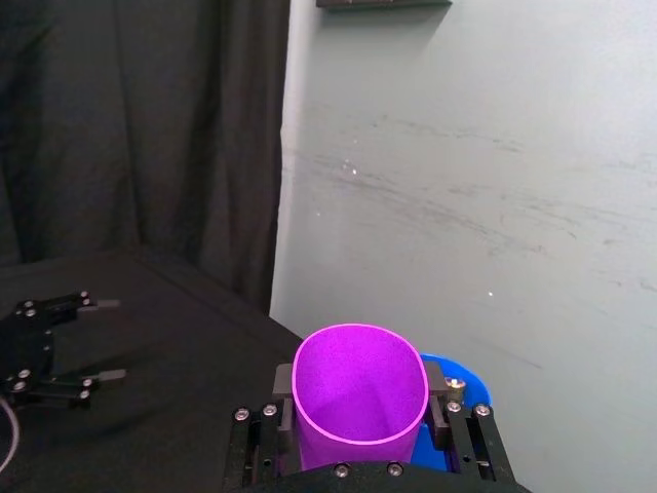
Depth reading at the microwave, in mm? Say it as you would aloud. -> microwave not found
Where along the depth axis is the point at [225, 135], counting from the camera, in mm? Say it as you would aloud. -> eight hundred thirty-nine millimetres
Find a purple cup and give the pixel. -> [360, 395]
